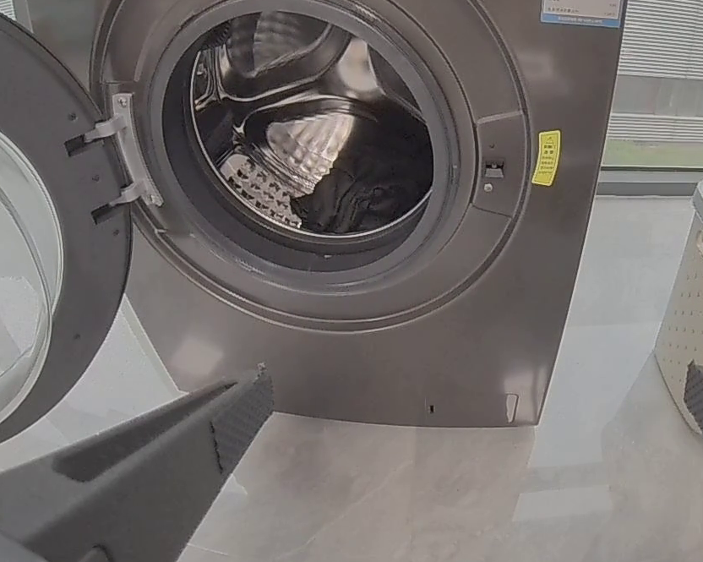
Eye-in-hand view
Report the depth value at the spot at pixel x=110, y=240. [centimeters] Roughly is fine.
Roughly 47 centimeters.
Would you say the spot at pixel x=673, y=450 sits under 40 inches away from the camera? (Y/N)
Y
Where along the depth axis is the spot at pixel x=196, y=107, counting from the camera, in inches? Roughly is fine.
20 inches.
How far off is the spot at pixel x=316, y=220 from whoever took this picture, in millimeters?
It's about 591 millimeters away.
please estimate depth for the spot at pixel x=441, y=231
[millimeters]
The depth is 436 millimeters.
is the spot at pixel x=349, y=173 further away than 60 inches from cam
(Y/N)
N
